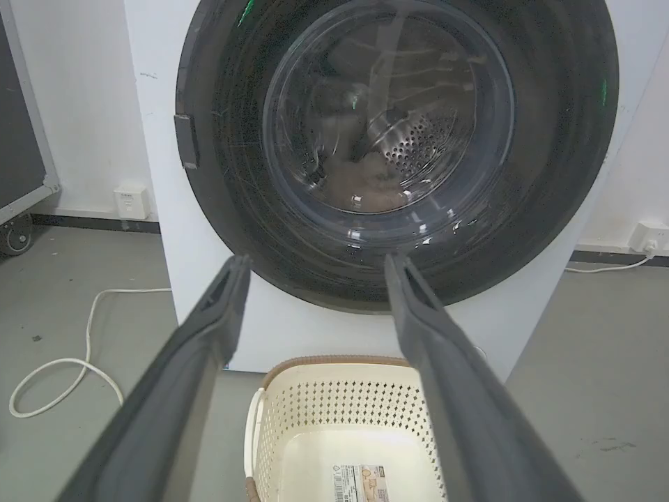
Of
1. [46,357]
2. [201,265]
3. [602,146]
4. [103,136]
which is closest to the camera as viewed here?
[602,146]

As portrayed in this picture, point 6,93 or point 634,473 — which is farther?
point 6,93

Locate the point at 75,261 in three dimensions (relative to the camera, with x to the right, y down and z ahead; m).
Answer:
(-0.776, 0.031, 0.980)

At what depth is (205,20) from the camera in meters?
0.338

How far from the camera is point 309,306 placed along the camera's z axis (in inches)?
22.24

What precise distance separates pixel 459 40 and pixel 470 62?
29mm

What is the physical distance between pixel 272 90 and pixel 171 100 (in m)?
0.124

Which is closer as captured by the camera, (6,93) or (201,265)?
(201,265)

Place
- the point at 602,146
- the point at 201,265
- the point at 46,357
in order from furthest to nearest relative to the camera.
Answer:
1. the point at 46,357
2. the point at 201,265
3. the point at 602,146

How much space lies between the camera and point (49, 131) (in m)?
0.968

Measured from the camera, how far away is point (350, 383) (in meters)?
0.567

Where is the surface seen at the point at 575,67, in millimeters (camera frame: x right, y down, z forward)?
(254, -193, 350)

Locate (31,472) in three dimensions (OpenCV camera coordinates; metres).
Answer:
(-0.474, 0.347, 0.496)

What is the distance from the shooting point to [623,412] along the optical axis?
2.225 ft

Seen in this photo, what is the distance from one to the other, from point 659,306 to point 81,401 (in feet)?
4.785

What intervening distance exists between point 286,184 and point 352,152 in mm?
103

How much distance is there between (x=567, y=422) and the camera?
654 millimetres

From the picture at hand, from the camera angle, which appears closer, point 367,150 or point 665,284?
point 367,150

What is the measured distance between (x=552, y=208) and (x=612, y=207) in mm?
877

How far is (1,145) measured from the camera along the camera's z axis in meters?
0.823

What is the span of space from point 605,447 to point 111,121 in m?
1.402

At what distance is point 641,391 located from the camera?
28.48 inches

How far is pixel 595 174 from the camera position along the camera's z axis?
0.394 m
